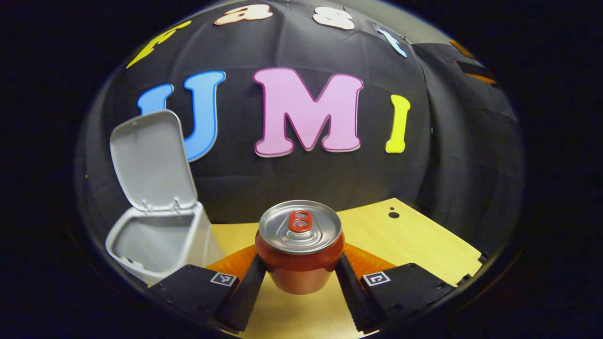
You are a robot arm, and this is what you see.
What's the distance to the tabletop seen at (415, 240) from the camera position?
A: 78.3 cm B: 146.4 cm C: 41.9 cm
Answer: C
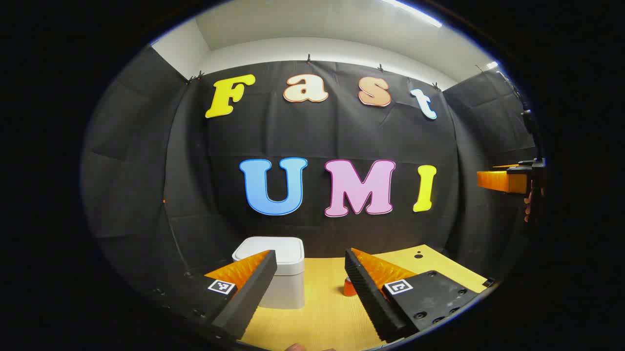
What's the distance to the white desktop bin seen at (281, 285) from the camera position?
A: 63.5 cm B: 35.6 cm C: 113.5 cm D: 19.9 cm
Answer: B
